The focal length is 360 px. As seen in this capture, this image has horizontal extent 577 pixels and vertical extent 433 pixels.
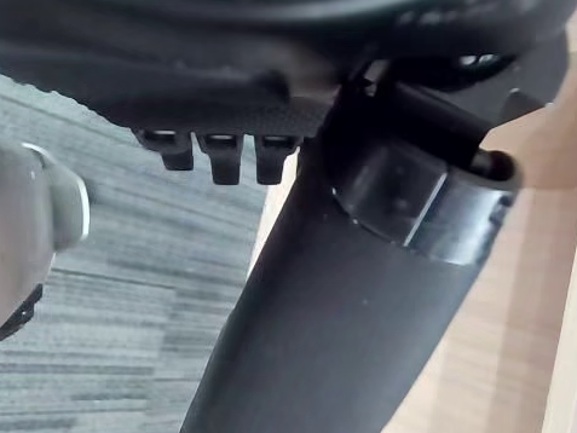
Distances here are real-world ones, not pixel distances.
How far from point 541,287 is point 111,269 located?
65.6 cm

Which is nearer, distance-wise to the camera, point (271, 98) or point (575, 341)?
point (271, 98)

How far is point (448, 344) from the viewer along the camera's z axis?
664mm

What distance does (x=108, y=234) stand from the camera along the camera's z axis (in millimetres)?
487

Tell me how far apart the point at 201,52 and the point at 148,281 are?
52.5cm

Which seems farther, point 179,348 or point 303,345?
point 179,348

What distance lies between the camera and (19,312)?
0.157 metres

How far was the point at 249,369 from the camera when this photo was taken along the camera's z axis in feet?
0.189

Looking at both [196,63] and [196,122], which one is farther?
[196,122]

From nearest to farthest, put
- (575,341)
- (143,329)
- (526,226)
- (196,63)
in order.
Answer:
(196,63) < (575,341) < (143,329) < (526,226)

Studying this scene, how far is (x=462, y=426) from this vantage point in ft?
1.985

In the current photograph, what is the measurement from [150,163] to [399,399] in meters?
0.520

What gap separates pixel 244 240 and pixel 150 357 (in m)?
0.233

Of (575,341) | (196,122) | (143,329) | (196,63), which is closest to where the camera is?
(196,63)

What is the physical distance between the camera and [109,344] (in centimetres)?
48.7

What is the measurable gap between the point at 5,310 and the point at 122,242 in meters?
0.407

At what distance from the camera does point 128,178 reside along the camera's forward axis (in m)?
0.504

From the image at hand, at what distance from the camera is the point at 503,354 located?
0.594 metres

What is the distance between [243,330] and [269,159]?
80 mm

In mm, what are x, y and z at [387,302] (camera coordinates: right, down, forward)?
(14, 13, 52)

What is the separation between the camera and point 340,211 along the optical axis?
51mm

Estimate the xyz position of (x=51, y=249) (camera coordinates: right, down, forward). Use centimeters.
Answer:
(-11.7, 1.7, 17.6)

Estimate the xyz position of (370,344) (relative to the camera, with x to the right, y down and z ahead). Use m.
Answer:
(0.012, 0.019, 0.053)
